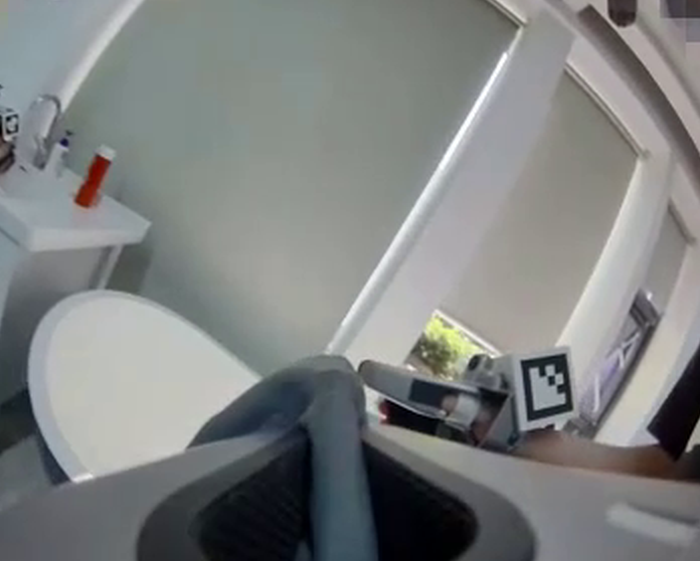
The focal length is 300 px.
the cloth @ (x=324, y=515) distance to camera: 8 centimeters.
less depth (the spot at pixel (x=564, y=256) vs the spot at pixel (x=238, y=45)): The spot at pixel (x=238, y=45).
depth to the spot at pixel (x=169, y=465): 7 centimeters.
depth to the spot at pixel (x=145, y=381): 73 centimeters.
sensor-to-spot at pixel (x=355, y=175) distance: 111 centimeters.
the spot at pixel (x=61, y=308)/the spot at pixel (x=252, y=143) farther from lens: The spot at pixel (x=252, y=143).
